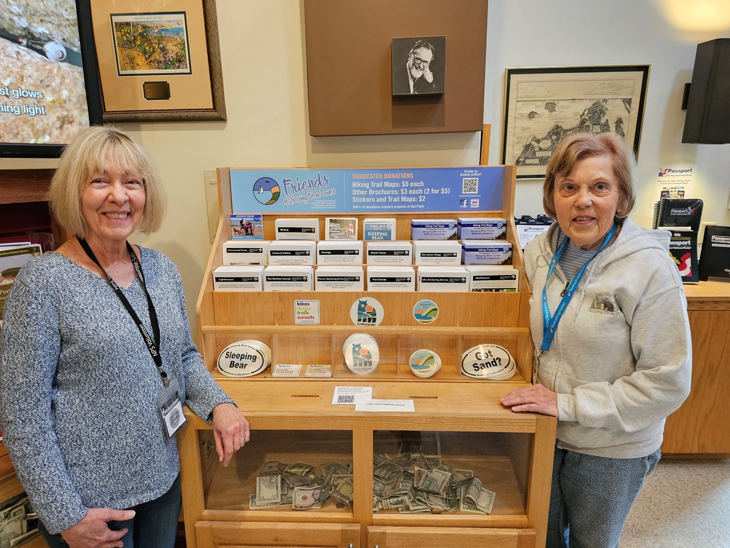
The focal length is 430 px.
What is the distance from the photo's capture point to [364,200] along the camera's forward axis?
1.77 metres

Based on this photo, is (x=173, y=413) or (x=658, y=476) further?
(x=658, y=476)

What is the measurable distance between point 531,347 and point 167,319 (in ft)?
3.85

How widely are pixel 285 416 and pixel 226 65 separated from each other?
147 centimetres

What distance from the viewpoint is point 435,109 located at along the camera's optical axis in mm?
1726

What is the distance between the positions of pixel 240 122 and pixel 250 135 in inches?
2.8

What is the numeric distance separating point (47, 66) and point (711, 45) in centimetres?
268

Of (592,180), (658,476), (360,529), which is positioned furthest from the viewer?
(658,476)

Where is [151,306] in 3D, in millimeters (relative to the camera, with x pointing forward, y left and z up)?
(1163, 584, -90)

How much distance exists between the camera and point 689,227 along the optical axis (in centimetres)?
213

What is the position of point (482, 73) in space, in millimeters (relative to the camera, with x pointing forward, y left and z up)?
(1683, -465, 793)

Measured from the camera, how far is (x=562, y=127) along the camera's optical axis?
2.05 metres

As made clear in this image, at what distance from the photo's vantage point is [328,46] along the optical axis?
5.55 feet

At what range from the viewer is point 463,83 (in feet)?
5.55

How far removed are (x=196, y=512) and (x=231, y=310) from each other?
2.25 feet

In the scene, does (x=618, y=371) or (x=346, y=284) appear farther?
(x=346, y=284)

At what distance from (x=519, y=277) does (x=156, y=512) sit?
1392mm

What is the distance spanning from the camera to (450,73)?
1682 millimetres

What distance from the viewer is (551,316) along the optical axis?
4.36 ft

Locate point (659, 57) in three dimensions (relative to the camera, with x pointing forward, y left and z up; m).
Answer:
(2.01, -1.39, 1.02)

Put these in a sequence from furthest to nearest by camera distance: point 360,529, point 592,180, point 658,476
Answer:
1. point 658,476
2. point 360,529
3. point 592,180

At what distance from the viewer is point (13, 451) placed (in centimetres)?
99

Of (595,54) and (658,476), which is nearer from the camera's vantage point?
(595,54)
